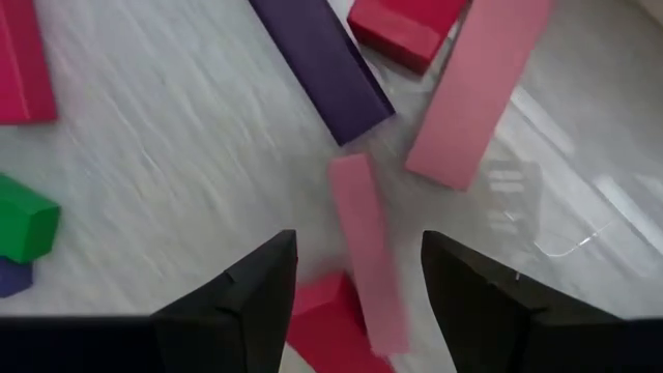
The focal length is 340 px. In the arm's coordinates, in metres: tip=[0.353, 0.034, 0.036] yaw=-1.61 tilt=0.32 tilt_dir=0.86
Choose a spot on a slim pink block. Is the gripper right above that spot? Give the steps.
Slim pink block: at (362, 244)
Where the gripper would land: (368, 231)
Error right in the picture ≈ -0.003 m
Error up in the picture ≈ -0.005 m
Picture right, in the arm's axes = (cos(yaw), sin(yaw)) = (cos(-1.61), sin(-1.61)) = (-0.039, -0.999)
Picture up, in the arm's axes = (-sin(yaw), cos(yaw)) = (0.999, -0.039)
Move = error right * picture right + error up * picture up = -0.003 * (-0.039, -0.999) + (-0.005) * (0.999, -0.039) = (-0.005, 0.003) m
Goal = tip + move = (0.353, 0.034) + (-0.005, 0.003) = (0.348, 0.037) m
Distance to move = sqrt((-0.005)^2 + 0.003^2) = 0.006 m
Lined up (within 0.02 m)? 0.006 < 0.02, so yes
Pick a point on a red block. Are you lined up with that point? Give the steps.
Red block: at (326, 326)
Where the gripper would land: (368, 231)
Error right in the picture ≈ -0.016 m
Error up in the picture ≈ -0.043 m
Picture right, in the arm's axes = (cos(yaw), sin(yaw)) = (cos(-1.61), sin(-1.61)) = (-0.039, -0.999)
Picture up, in the arm's axes = (-sin(yaw), cos(yaw)) = (0.999, -0.039)
Move = error right * picture right + error up * picture up = -0.016 * (-0.039, -0.999) + (-0.043) * (0.999, -0.039) = (-0.042, 0.018) m
Goal = tip + move = (0.353, 0.034) + (-0.042, 0.018) = (0.311, 0.052) m
Distance to move = sqrt((-0.042)^2 + 0.018^2) = 0.046 m
Lined up (within 0.02 m)? 0.046 >= 0.02, so no
